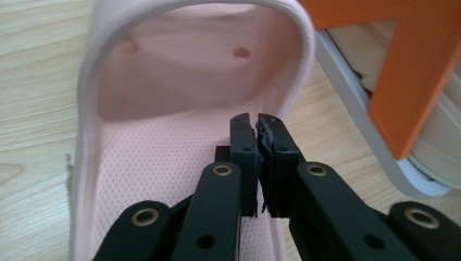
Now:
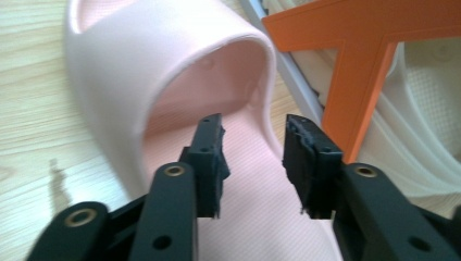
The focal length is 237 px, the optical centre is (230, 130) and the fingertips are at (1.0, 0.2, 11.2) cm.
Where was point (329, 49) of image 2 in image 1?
[383, 21]
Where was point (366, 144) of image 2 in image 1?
[427, 132]
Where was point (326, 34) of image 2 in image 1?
[381, 2]
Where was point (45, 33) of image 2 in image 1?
[53, 11]
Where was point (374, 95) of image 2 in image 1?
[446, 74]
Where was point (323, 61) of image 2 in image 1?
[371, 37]
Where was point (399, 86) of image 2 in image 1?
out of view
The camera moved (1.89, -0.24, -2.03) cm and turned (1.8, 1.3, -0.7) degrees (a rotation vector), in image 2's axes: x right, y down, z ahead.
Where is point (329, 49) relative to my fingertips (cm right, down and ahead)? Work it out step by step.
Match in image 1: (383, 21)
Lens distortion: small
With the camera's turn undone = (383, 21) rotated by (-1.8, -1.3, 0.7) degrees = (375, 33)
Disparity in x = 375 - 329 = 46 px
Pixels from centre = 375 - 230 = 145 px
Depth = (focal length × move right - pixels from centre × move ahead) / disparity = (237 × 1.89 - 145 × (-2.03)) / 46 = (447.93 - (-294.35)) / 46 = 742.28 / 46 = 16.1 cm
Right of the camera = (x - centre x) × depth / focal length = (329 - 230) × 16.1 / 237 = 6.7 cm
Down from the camera = (y - centre y) × depth / focal length = (49 - 130) × 16.1 / 237 = -5.5 cm
Offset = (right, down, depth) - fingertips = (6.7, -5.5, 16.1) - (1.0, 0.2, 11.2) = (5.7, -5.7, 4.9) cm
Between the fingers? no
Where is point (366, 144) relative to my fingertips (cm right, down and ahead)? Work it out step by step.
Match in image 1: (427, 132)
Lens distortion: small
With the camera's turn undone = (427, 132) rotated by (-1.8, -1.3, 0.7) degrees = (418, 142)
Disparity in x = 418 - 366 = 52 px
Pixels from centre = 418 - 230 = 188 px
Depth = (focal length × move right - pixels from centre × move ahead) / disparity = (237 × 1.89 - 188 × (-2.03)) / 52 = (447.93 - (-381.64)) / 52 = 829.57 / 52 = 16.0 cm
Right of the camera = (x - centre x) × depth / focal length = (366 - 230) × 16.0 / 237 = 9.2 cm
Down from the camera = (y - centre y) × depth / focal length = (144 - 130) × 16.0 / 237 = 0.9 cm
Offset = (right, down, depth) - fingertips = (9.2, 0.9, 16.0) - (1.0, 0.2, 11.2) = (8.2, 0.7, 4.8) cm
Between the fingers? no
